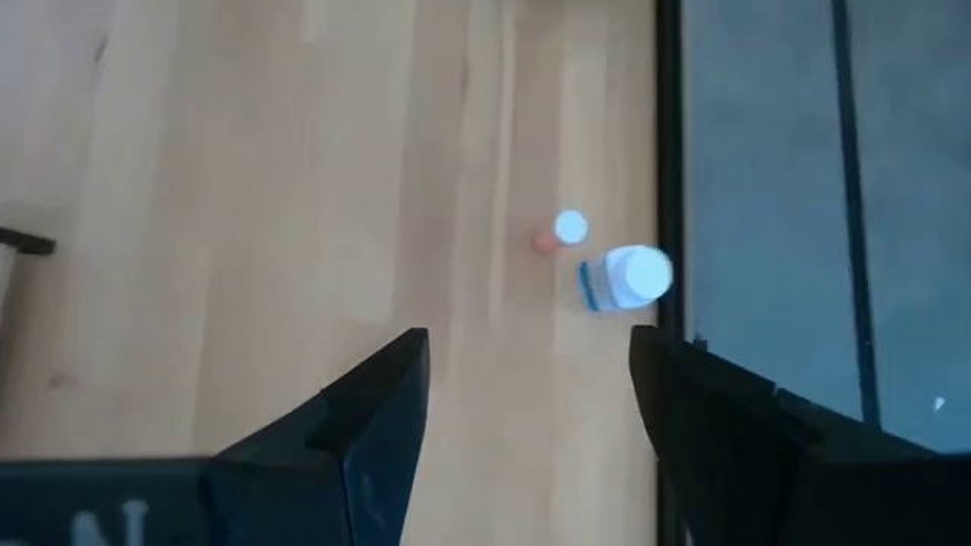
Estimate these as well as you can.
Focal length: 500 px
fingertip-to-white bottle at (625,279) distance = 275 mm.
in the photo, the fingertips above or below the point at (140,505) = Above.
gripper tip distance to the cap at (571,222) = 289 mm.
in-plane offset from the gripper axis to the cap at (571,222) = Right by 55 mm, down by 44 mm.
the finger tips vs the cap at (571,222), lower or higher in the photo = Lower.
